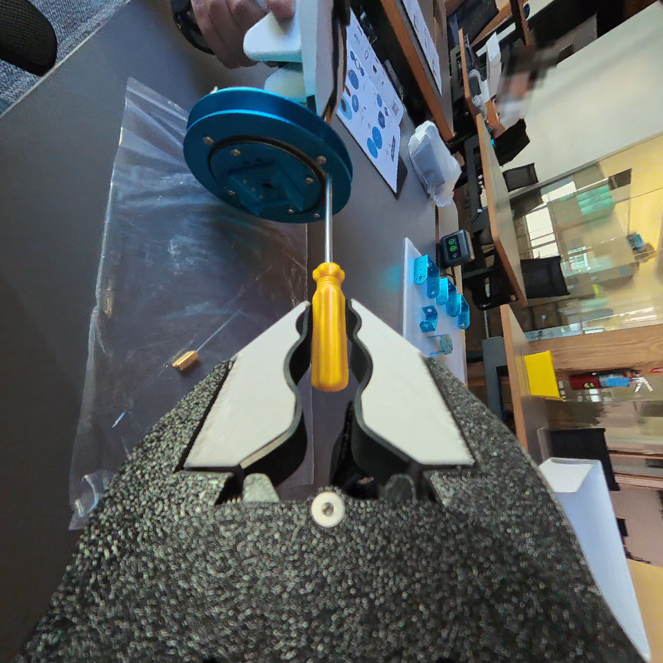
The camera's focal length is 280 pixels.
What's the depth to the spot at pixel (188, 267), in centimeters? I'd say 21.1 cm.
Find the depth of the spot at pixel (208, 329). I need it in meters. The camera is 0.213 m from the spot at pixel (208, 329).
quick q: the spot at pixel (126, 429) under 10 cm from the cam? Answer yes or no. No
